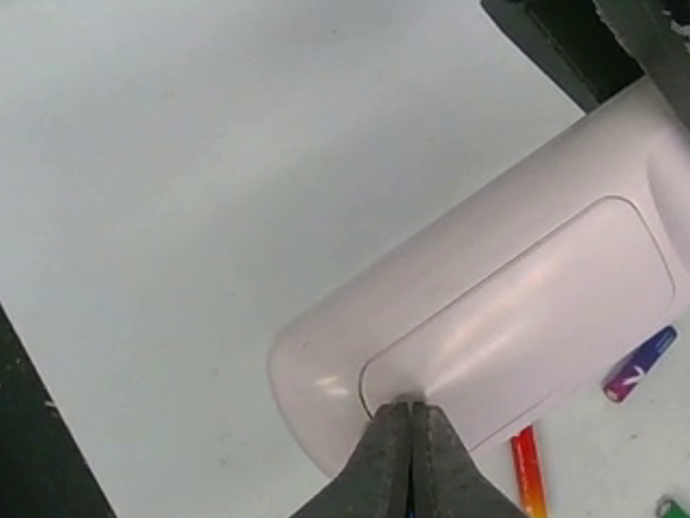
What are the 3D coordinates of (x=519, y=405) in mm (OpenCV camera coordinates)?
(32, 27, 153)

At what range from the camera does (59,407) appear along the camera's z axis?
0.324m

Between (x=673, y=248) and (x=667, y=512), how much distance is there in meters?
0.231

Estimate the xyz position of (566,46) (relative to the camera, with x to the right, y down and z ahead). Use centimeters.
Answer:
(4.4, -4.2, 16.7)

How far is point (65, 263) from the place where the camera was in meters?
0.341

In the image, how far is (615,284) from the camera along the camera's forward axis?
5.94 inches

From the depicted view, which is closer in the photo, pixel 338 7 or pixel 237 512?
pixel 237 512

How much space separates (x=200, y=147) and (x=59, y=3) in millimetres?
85

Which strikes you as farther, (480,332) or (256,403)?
(256,403)

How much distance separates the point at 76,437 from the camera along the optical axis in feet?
1.053

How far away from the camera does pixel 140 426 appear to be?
12.83 inches

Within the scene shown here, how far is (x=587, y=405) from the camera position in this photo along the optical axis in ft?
1.166

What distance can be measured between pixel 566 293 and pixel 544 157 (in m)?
0.026

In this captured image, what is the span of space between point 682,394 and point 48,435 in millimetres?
267

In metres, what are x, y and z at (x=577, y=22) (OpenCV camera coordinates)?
(0.045, -0.046, 0.163)

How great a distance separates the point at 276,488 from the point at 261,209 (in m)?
0.115

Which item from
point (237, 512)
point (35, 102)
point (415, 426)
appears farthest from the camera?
point (35, 102)

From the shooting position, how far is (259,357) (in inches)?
13.43

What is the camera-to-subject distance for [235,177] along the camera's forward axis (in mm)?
362

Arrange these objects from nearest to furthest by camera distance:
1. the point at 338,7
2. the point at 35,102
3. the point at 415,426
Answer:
the point at 415,426 → the point at 35,102 → the point at 338,7

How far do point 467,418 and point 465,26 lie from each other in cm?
28.7

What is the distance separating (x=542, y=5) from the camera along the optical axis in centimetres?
16.3

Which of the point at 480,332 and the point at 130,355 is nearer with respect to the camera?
the point at 480,332
